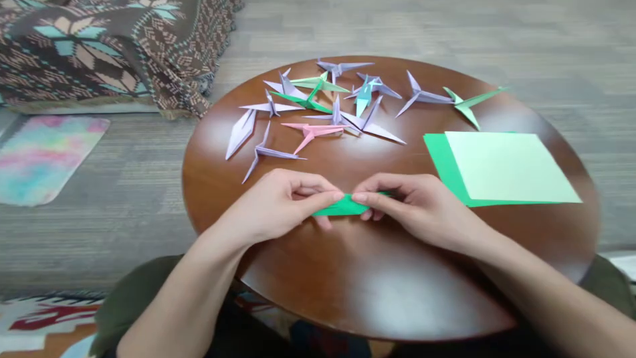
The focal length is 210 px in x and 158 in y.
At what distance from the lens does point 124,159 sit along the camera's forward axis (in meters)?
0.96

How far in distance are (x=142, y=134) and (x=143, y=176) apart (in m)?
0.36

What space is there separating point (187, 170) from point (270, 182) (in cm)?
18.5

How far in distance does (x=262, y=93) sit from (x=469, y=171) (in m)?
0.40

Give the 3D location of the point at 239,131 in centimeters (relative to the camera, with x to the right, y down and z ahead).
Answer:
(-12.6, -10.2, 32.3)

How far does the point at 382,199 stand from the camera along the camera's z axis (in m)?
0.21

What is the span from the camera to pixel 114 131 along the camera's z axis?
1.09 meters

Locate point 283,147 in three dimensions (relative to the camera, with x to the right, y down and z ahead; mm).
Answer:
(-60, -73, 360)

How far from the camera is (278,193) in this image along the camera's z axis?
0.19 meters

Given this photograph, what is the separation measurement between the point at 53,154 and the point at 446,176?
1.67 metres

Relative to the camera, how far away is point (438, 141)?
34.0 cm

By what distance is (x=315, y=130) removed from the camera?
314mm

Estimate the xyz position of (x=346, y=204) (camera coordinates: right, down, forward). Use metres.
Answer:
(0.028, 0.034, 0.222)

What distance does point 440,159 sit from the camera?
0.33m

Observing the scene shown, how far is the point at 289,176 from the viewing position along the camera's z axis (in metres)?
0.20

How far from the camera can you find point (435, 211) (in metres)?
0.19
